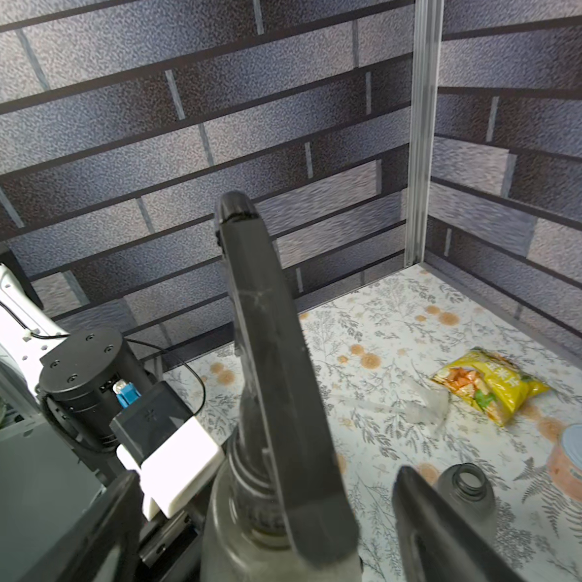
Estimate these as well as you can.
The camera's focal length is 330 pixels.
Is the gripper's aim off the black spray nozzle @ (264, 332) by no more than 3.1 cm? No.
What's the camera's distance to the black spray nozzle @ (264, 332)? 7.8 cm.
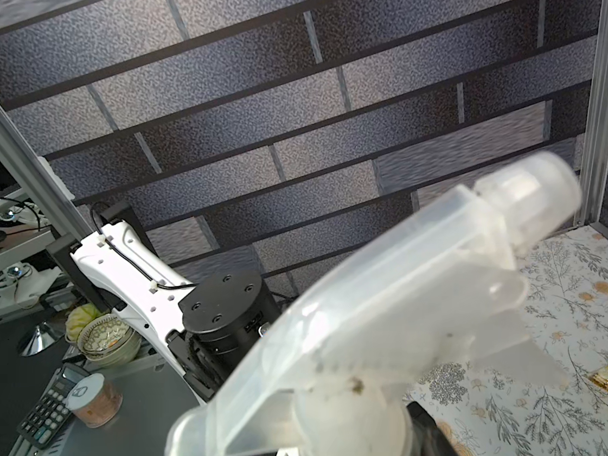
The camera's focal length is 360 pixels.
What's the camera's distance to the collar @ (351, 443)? 7.6 cm.
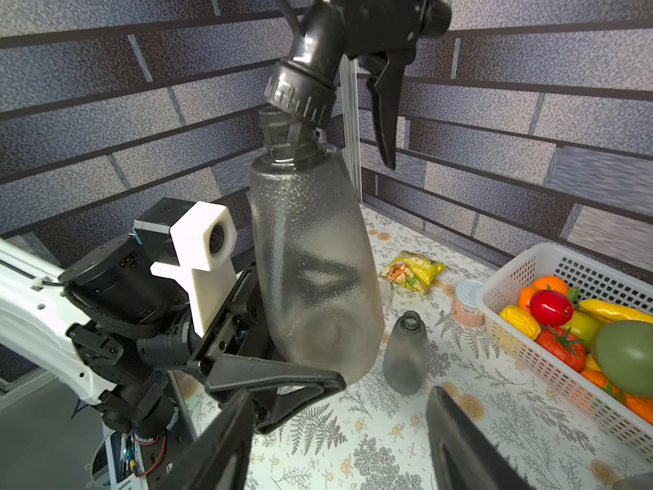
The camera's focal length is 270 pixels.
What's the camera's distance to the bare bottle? 43.6 cm.
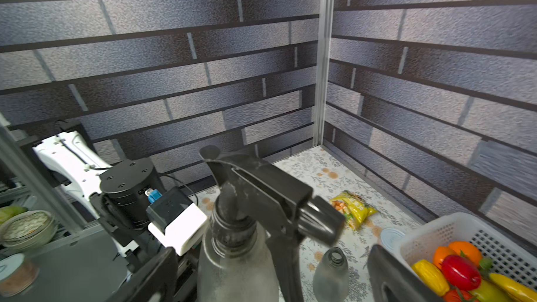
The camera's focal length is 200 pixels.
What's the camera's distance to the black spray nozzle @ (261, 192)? 9.7 cm.
